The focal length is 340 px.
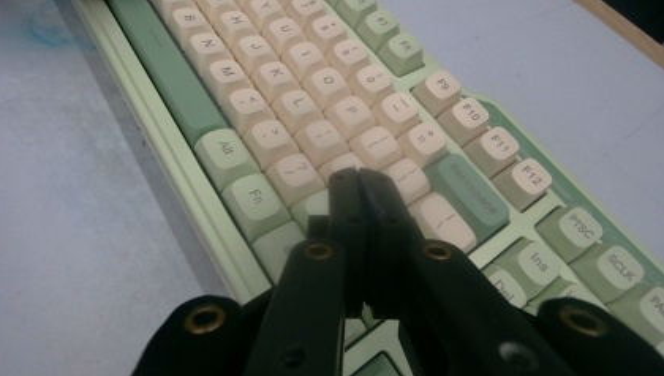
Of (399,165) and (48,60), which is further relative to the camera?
(48,60)

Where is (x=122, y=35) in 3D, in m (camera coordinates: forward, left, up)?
(0.155, 0.096, 0.070)

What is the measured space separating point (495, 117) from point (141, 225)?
168 mm

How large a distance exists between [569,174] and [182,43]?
18.9 cm

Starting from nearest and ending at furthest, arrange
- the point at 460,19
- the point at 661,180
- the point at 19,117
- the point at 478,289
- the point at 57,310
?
the point at 478,289 → the point at 57,310 → the point at 19,117 → the point at 661,180 → the point at 460,19

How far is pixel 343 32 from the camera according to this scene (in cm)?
16.9

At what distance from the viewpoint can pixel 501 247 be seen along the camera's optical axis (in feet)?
0.449

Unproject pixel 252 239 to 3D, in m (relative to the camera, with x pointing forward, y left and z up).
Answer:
(0.121, 0.028, -0.018)

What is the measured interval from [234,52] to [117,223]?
0.297ft

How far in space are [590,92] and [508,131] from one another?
0.485ft

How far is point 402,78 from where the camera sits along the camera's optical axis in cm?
17.1

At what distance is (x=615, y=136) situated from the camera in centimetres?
23.5

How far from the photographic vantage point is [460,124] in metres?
0.153

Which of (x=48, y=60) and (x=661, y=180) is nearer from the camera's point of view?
(x=48, y=60)

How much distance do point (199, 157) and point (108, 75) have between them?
0.273ft

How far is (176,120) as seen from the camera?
140mm

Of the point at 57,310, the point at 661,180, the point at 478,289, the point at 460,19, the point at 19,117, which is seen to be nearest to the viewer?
the point at 478,289

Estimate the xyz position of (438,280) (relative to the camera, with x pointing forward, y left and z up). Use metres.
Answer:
(0.065, -0.020, -0.017)

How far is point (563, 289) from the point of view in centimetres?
12.4

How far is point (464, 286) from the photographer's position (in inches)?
2.47

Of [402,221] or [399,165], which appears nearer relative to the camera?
[402,221]

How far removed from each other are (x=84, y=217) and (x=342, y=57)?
12.9 centimetres

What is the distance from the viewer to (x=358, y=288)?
0.081m
